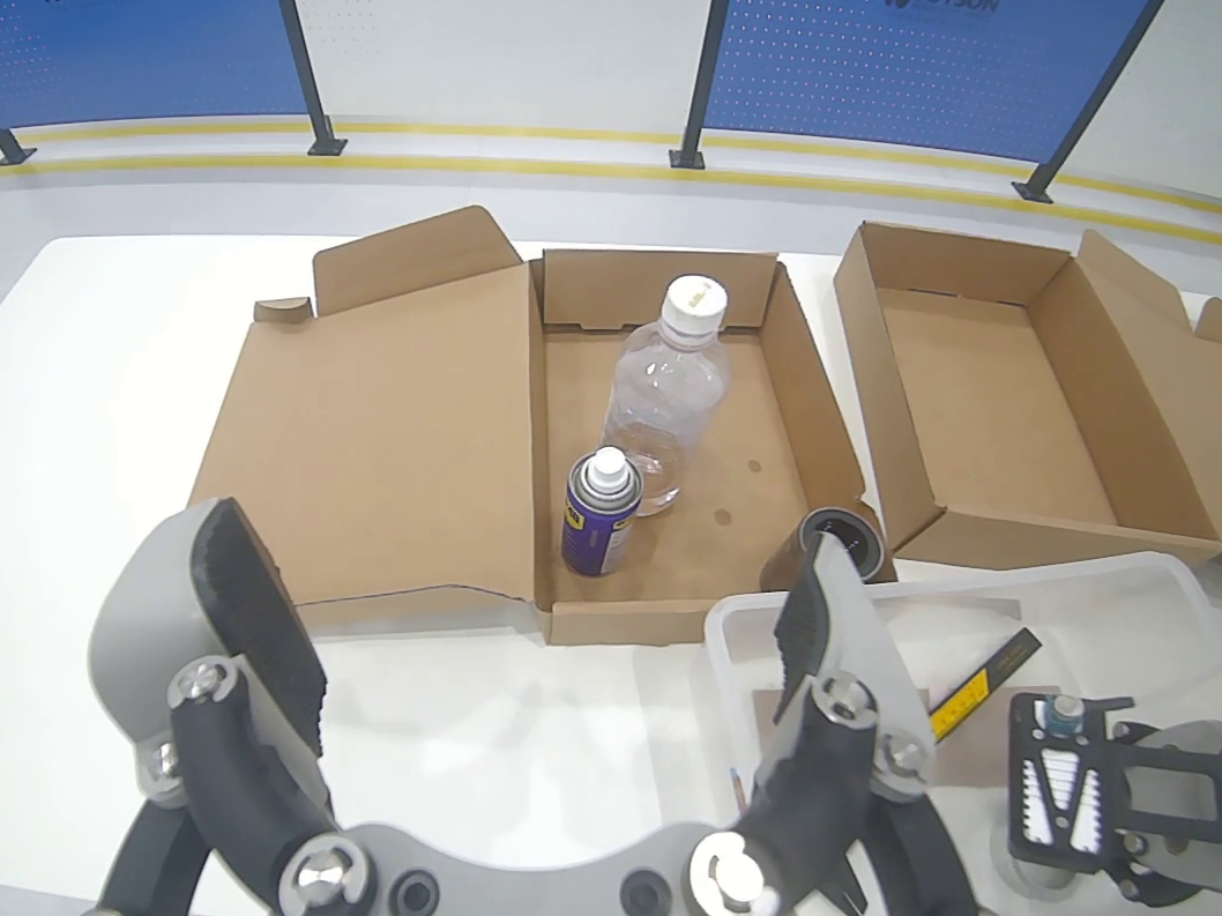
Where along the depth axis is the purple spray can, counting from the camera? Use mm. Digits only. 319
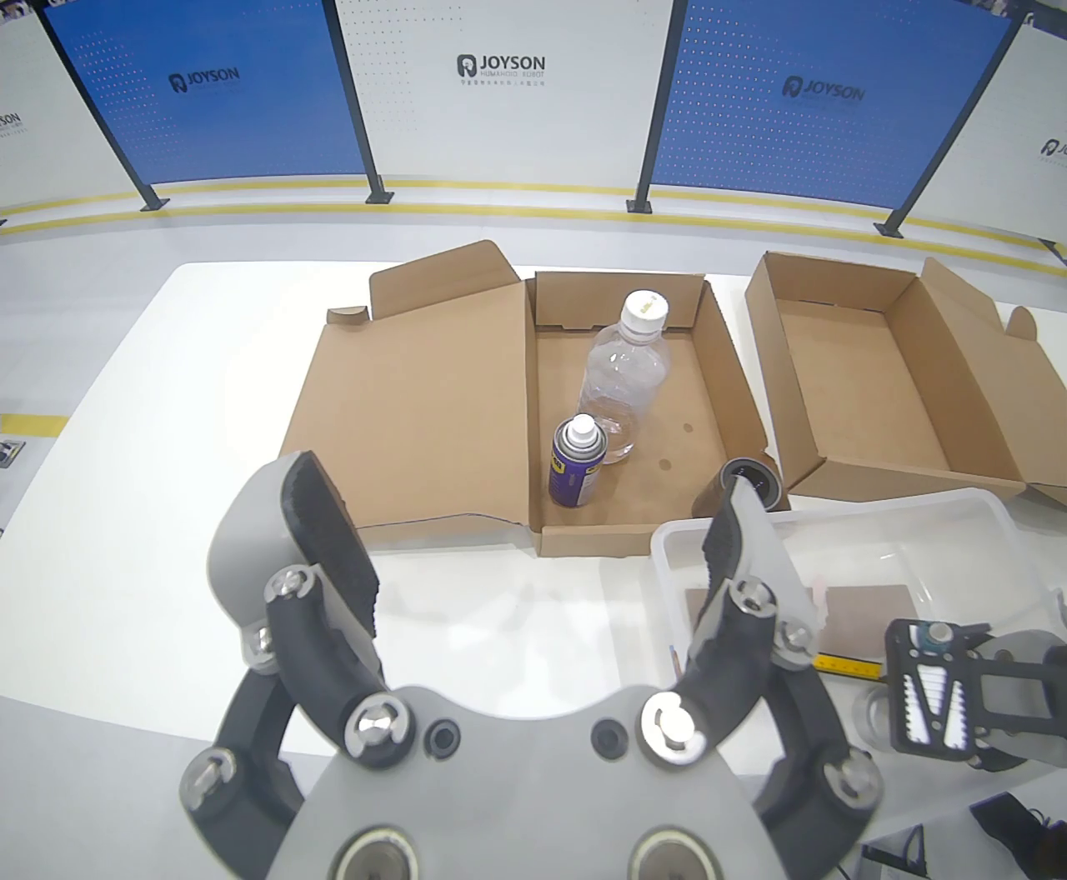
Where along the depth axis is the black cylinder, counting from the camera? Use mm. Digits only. 336
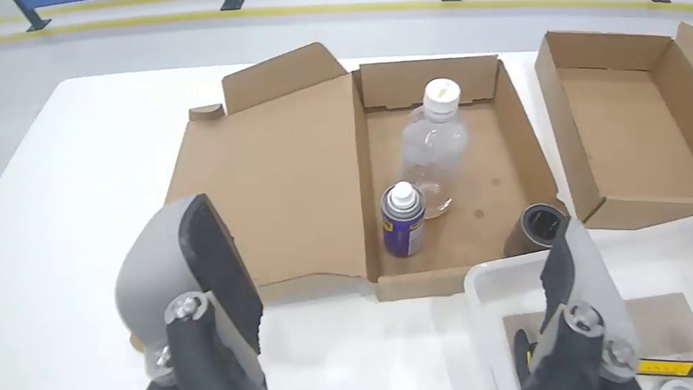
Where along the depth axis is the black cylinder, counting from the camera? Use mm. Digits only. 354
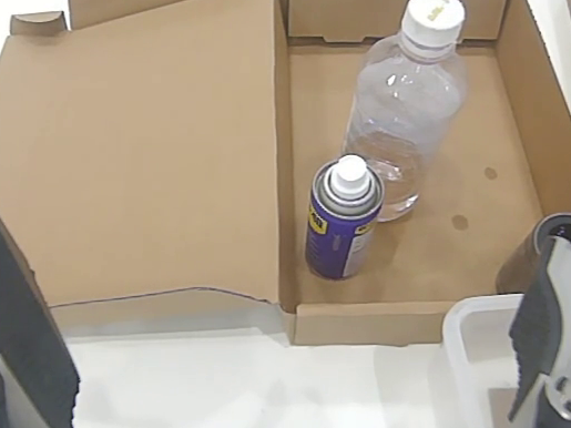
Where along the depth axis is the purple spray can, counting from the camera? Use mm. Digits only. 325
